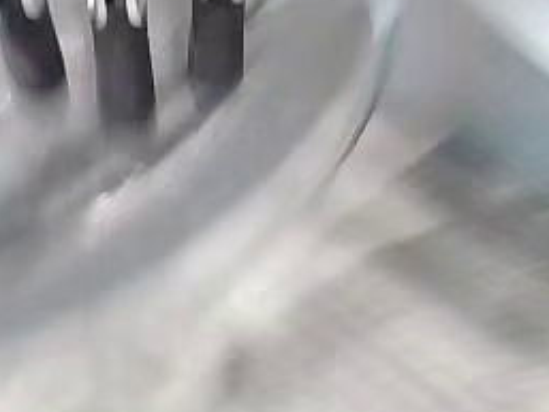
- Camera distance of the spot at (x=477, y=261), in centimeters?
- Estimated at 52.5 centimeters.
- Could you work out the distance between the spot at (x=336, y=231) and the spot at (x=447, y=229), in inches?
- They're about 3.2 inches apart.
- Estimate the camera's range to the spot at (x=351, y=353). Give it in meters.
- Its depth is about 0.523 meters.
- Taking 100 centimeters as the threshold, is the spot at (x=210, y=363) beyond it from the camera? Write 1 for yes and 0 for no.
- 0
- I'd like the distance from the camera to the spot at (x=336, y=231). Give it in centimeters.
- 54.8 centimeters, roughly.
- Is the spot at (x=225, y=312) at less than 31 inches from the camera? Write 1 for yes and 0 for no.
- 1
